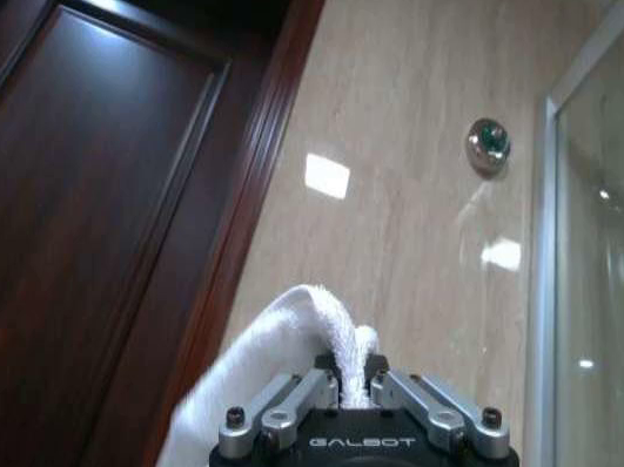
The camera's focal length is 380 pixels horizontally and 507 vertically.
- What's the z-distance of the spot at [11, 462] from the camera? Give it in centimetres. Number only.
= 61
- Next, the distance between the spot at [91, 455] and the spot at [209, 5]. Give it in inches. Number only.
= 29
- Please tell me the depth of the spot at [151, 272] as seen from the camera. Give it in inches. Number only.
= 29
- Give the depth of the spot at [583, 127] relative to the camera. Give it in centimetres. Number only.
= 69
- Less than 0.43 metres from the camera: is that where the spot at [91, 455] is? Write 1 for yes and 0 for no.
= 0
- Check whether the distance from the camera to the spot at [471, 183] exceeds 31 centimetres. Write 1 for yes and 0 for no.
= 1
